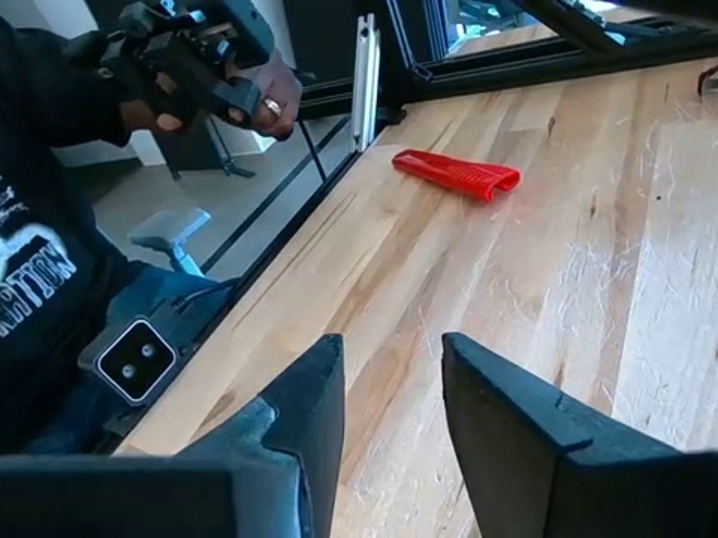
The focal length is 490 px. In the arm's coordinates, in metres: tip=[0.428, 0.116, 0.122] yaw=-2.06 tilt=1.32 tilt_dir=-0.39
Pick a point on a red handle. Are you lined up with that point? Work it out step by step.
Red handle: pixel (471, 178)
Spot straight below the gripper: below the image
Gap right in the image: about 0.051 m
Gap up in the image: about 0.271 m
Image right, in the arm's axes = (cos(yaw), sin(yaw)) = (cos(-2.06), sin(-2.06)) = (-0.470, -0.883)
Image up, in the arm's axes = (-sin(yaw), cos(yaw)) = (0.883, -0.470)
Move = gap right * image right + gap up * image up = 0.051 * (-0.470, -0.883) + 0.271 * (0.883, -0.470) = (0.215, -0.172) m
Goal = tip + move = (0.428, 0.116) + (0.215, -0.172) = (0.643, -0.056) m
Distance to move = sqrt(0.215^2 + (-0.172)^2) = 0.275 m
Lined up (within 0.02 m)? 0.275 >= 0.02, so no
